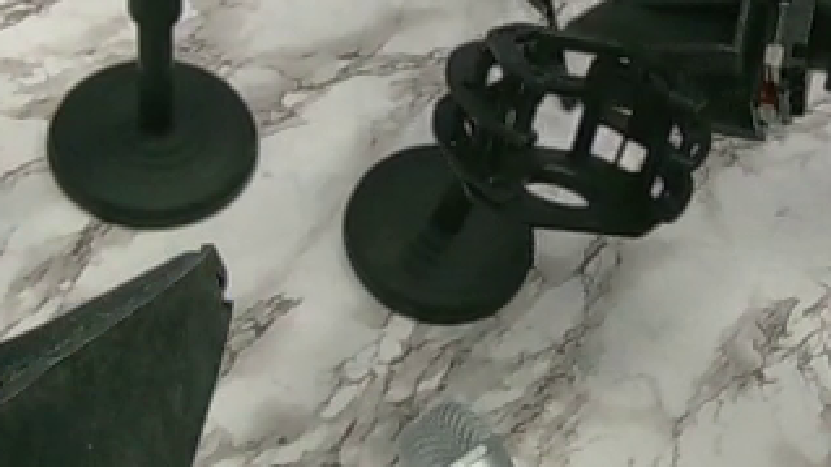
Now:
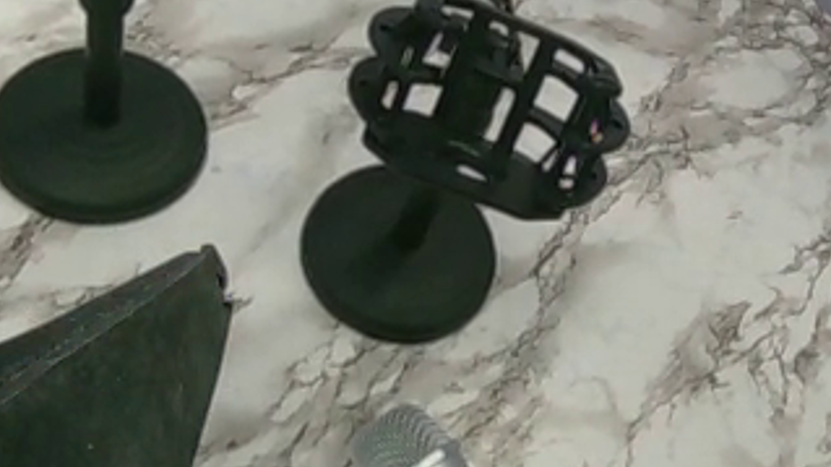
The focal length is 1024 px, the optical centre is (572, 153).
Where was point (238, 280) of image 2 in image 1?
[285, 281]
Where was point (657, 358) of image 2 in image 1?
[704, 355]
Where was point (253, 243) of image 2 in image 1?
[302, 246]
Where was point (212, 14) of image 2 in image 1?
[262, 25]
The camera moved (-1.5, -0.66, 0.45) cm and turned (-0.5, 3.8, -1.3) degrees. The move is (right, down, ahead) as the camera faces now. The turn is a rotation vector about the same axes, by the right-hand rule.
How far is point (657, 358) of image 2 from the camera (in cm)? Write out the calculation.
In image 1: (704, 355)
Lens distortion: small
With the camera's turn undone = (704, 355) rotated by (0.5, -3.8, 1.3) degrees = (631, 347)
Shift in x = 631 - 657 = -26 px
Pixels from centre = 631 - 572 = 59 px
Depth = (focal length * move right - pixels from centre * move ahead) / shift = (1024 * (-1.5) - 59 * 0.45) / (-26) = (-1536 - 26.55) / (-26) = -1562.55 / (-26) = 60.1 cm
